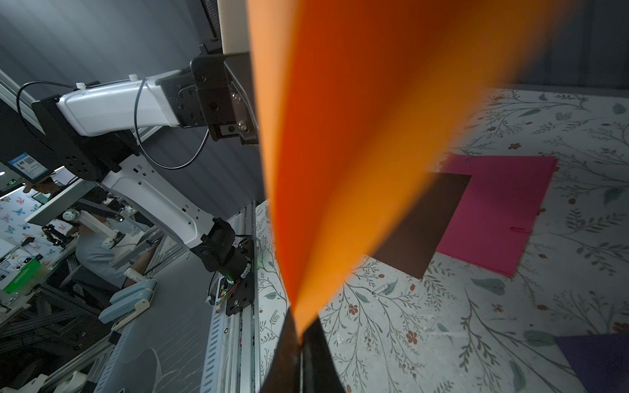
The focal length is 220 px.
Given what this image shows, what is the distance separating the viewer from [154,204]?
16.38 inches

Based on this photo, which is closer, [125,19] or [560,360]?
[560,360]

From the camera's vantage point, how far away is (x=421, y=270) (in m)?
0.329

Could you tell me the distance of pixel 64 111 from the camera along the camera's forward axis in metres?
0.315

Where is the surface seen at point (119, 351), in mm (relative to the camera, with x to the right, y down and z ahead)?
(-520, 416, 619)

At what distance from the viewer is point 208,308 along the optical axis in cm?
53.8

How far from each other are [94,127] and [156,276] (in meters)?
0.691

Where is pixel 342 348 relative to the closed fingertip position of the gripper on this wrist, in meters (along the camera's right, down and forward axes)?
(0.053, 0.156, 0.217)

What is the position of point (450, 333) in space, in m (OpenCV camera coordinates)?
(0.173, 0.155, 0.261)

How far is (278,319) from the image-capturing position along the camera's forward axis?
1.330 feet

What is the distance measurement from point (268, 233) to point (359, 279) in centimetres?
31.8

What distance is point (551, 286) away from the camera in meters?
0.242

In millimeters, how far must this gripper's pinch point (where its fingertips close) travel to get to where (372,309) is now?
277

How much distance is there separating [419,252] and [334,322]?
0.557ft

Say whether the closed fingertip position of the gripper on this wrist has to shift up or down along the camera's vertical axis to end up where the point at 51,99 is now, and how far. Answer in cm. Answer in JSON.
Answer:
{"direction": "up", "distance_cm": 17.4}

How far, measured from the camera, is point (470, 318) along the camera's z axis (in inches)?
10.23

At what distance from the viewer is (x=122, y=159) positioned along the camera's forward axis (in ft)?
1.265

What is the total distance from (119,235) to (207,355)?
3.693 feet

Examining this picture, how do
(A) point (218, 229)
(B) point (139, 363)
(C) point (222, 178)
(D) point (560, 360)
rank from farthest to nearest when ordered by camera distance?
1. (C) point (222, 178)
2. (B) point (139, 363)
3. (A) point (218, 229)
4. (D) point (560, 360)

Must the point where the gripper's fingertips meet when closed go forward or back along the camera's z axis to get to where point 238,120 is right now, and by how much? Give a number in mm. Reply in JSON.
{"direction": "forward", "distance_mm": 108}

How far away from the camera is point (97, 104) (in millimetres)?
306

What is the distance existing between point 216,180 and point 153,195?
1.237 ft

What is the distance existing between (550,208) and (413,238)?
0.172m

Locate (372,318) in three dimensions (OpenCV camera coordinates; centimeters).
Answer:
(9.9, 16.9, 31.9)

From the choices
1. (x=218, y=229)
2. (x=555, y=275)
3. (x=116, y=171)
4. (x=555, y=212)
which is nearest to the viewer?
(x=555, y=275)

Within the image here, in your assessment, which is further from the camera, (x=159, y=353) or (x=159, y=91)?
(x=159, y=353)

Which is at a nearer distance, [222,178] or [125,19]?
[125,19]
